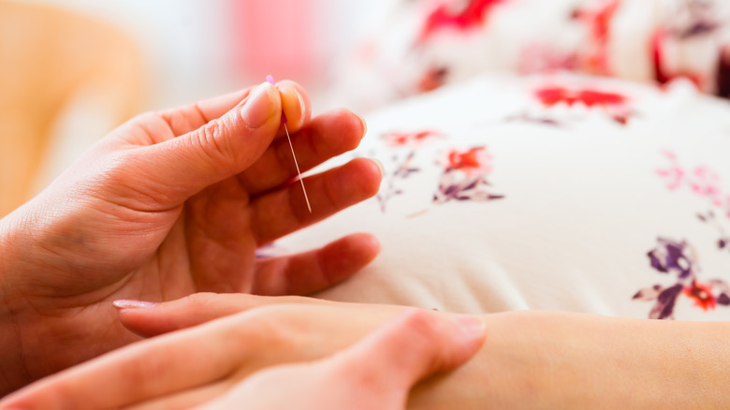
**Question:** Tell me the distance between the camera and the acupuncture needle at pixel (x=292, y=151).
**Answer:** 289 millimeters

